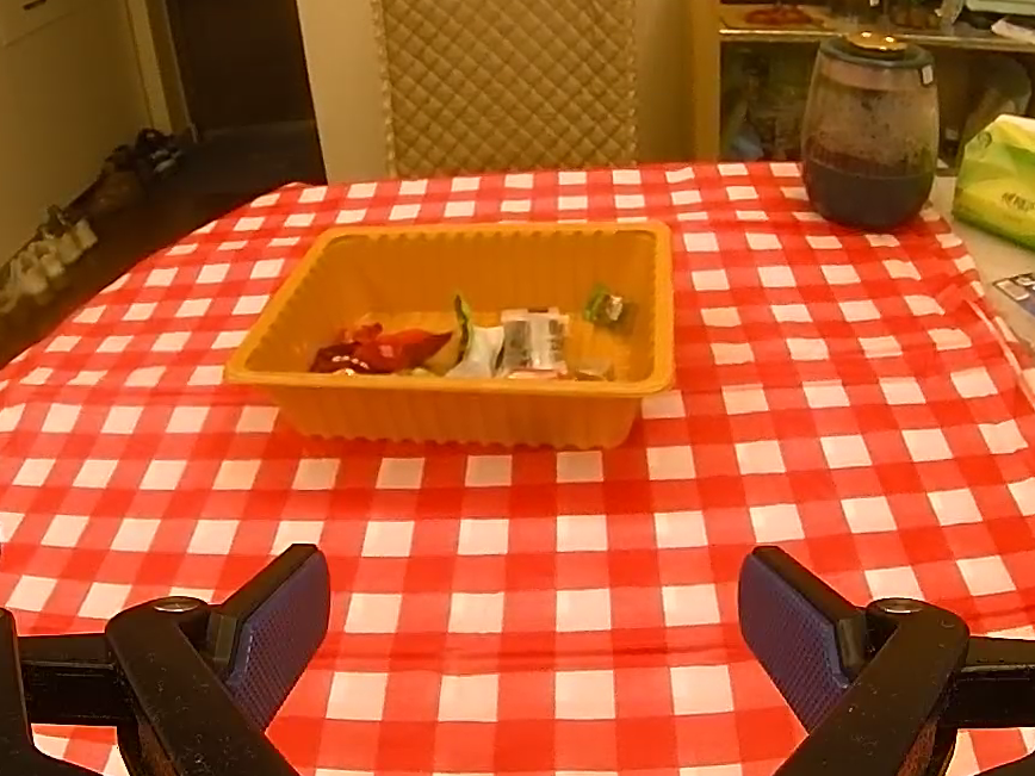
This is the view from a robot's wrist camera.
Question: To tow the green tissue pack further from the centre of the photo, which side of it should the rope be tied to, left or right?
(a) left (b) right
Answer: (b) right

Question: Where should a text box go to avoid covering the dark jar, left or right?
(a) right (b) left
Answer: (b) left

